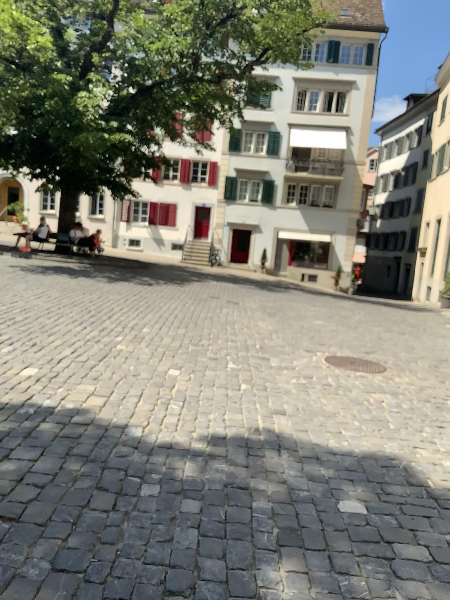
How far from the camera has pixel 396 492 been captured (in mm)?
3199

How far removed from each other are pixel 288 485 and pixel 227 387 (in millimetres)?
1812

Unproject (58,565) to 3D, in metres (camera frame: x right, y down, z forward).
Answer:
(-0.73, 1.16, 2.21)

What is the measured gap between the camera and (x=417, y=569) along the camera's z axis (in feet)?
8.05

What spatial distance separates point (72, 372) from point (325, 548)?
300cm

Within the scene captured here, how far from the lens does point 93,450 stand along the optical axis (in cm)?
331

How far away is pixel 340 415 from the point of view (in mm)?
4469

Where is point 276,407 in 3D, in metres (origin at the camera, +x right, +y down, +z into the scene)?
(0.45, 0.97, 4.47)

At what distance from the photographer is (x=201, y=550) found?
95.2 inches

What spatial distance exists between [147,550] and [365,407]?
9.41 feet

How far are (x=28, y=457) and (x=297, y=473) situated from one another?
1.71 metres

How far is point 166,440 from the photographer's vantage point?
11.8ft

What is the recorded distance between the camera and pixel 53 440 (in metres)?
3.38

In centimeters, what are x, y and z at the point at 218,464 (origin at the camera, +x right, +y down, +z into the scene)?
(-5, 109, 333)

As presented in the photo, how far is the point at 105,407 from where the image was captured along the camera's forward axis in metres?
4.05

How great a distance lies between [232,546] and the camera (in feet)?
8.13
